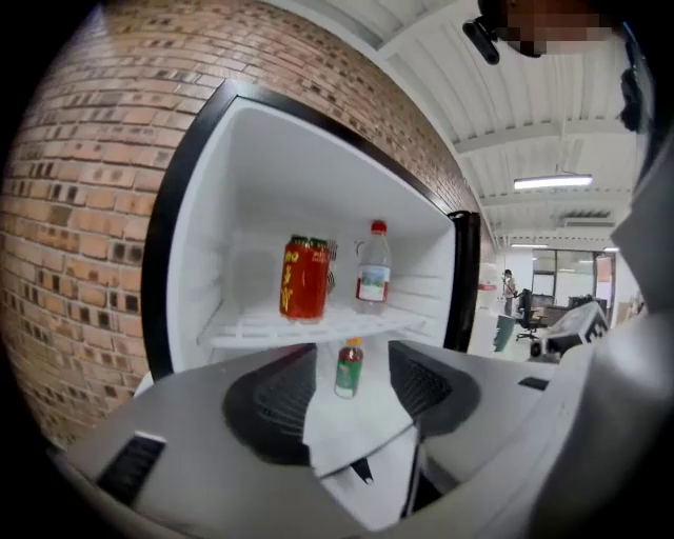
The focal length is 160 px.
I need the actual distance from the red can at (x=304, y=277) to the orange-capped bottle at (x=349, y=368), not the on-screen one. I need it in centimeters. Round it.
~23 cm
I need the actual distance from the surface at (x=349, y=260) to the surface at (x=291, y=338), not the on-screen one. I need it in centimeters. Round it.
~27 cm
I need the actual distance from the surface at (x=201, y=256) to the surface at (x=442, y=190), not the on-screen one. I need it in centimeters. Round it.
~143 cm
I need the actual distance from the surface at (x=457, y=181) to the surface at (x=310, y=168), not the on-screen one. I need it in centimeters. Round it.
~184 cm
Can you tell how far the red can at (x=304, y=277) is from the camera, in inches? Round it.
~8 in
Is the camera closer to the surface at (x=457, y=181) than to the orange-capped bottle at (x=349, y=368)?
no
